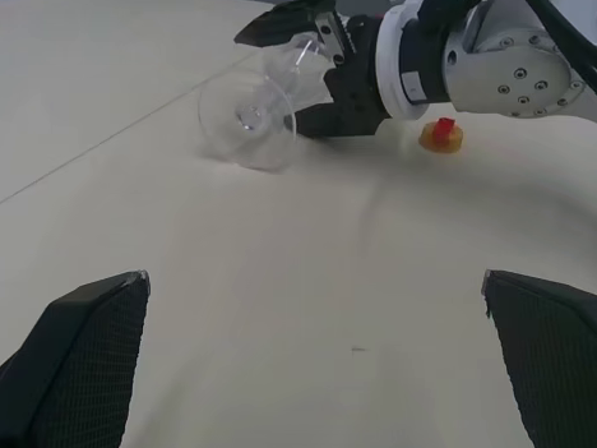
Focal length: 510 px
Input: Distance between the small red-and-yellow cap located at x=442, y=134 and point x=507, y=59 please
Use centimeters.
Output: approximately 10.2 cm
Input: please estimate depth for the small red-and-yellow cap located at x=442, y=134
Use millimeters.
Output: approximately 353 mm
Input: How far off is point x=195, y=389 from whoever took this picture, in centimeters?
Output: approximately 18.8 cm
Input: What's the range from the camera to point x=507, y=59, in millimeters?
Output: approximately 253 mm
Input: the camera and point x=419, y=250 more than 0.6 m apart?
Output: no
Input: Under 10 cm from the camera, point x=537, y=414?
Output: yes
